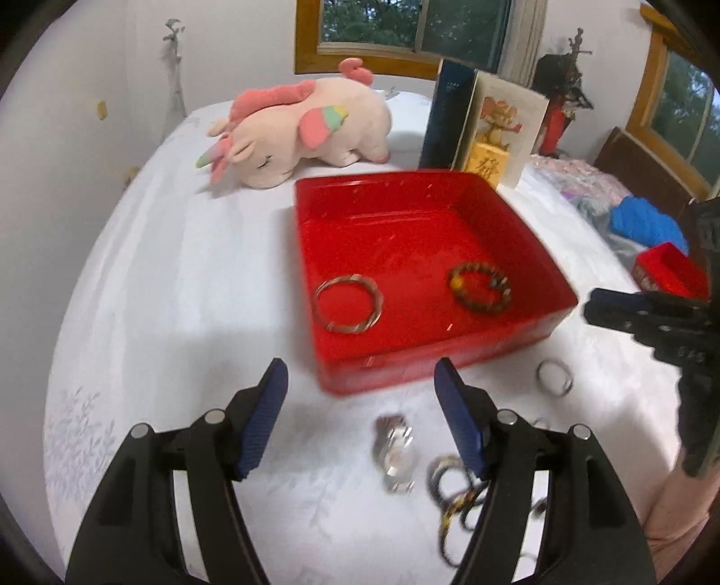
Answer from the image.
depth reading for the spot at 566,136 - 1798 mm.
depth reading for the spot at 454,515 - 156 mm.
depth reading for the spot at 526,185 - 485 mm.
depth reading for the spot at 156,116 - 1042 mm.
